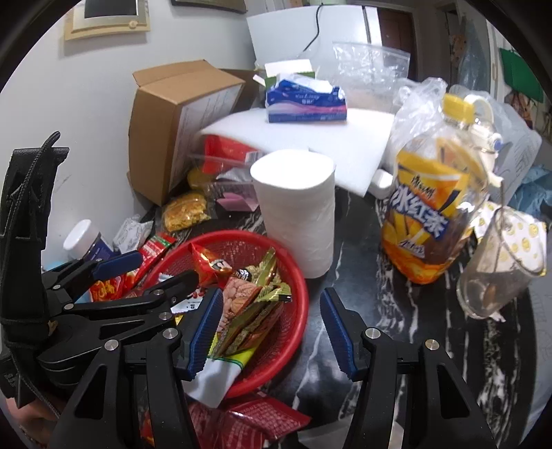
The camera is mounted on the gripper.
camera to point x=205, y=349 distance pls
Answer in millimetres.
82 mm
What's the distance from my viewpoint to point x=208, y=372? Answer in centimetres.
13.2 cm
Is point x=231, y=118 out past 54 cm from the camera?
no
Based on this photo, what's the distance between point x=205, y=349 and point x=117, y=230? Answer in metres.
0.418 m
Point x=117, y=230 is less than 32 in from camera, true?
yes
